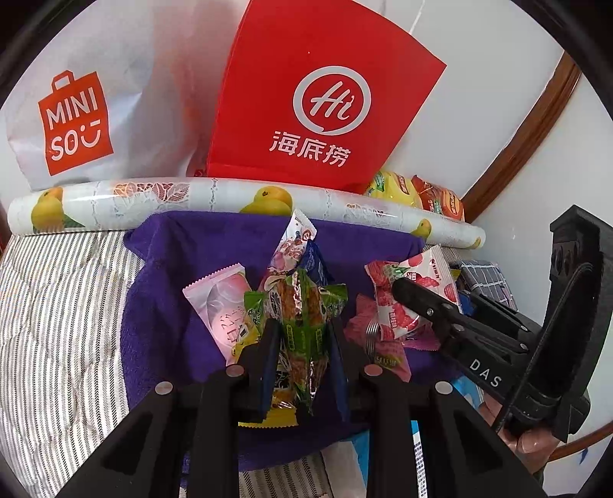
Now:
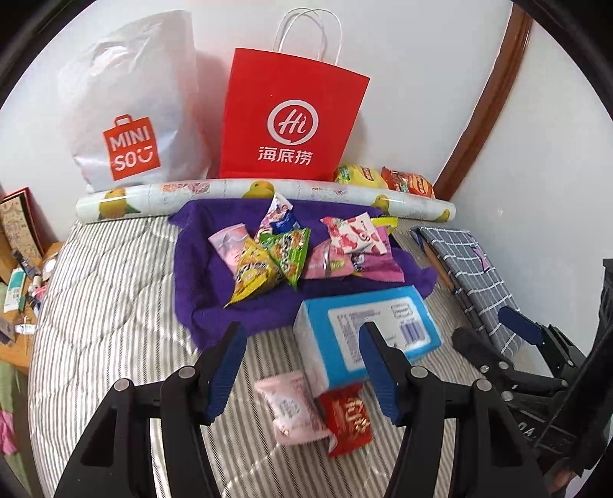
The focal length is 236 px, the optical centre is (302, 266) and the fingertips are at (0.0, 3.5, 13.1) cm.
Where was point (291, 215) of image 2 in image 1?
[315, 249]
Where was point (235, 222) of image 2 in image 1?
[228, 261]
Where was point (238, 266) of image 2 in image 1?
[235, 350]
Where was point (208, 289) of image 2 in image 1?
[183, 382]
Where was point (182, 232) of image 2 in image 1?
[140, 276]
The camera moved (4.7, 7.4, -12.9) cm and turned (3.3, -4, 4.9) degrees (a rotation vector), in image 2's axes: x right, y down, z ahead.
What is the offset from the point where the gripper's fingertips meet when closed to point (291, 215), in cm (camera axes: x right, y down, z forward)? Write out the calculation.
Match in image 1: (315, 249)
Lens distortion: small
Corrected for the turn = (315, 249) rotated by (-3.3, 4, -4.9) degrees = (331, 261)
Disparity in y = 261 - 215 = 46 px
Pixels from centre = 261 - 266 = -5 px
Depth = (focal length * move down - pixels from centre * move ahead) / disparity = (236 * 7.4 - (-5) * (-12.9)) / 46 = (1746.4 - 64.5) / 46 = 1681.9 / 46 = 36.6 cm
Right of the camera = (x - centre x) * depth / focal length = (291 - 302) * 36.6 / 236 = -1.7 cm
Down from the camera = (y - centre y) * depth / focal length = (215 - 266) * 36.6 / 236 = -7.9 cm
Offset = (right, down, depth) - fingertips = (-1.7, -7.9, 36.6) - (0.0, 3.5, 13.1) = (-1.7, -11.4, 23.5) cm
If I closed now, would that point be between the fingertips? no
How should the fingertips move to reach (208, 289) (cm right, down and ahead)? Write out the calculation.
Match in image 1: (183, 382)
Lens distortion: too large to triangulate
Depth ≈ 26.6 cm
Right of the camera ≈ -11.2 cm
Down from the camera ≈ 2.8 cm
Offset = (right, down, depth) - fingertips = (-11.2, 2.8, 26.6) - (0.0, 3.5, 13.1) = (-11.2, -0.7, 13.5) cm
If I closed now, would that point be between the fingertips? no
